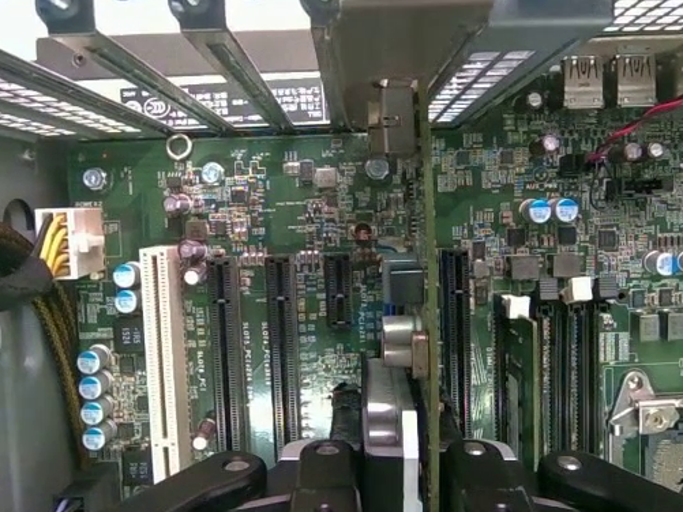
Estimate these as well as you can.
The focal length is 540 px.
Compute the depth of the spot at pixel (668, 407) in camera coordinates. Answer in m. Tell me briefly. The distance between the lens and the spot at pixel (668, 407) is 0.191m.
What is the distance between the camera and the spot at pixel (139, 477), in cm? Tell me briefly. The distance from the camera to the spot at pixel (139, 477) is 19.7cm.
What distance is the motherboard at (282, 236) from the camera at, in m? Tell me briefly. The z-distance from the camera to the motherboard at (282, 236) is 0.192m.
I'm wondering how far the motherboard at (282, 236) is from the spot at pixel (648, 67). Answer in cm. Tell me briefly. Going straight from the spot at pixel (648, 67) to the motherboard at (282, 236) covers 13.5cm.
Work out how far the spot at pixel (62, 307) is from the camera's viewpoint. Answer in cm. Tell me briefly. From the lens, the spot at pixel (62, 307) is about 18.8cm away.
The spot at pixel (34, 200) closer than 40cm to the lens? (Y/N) Y
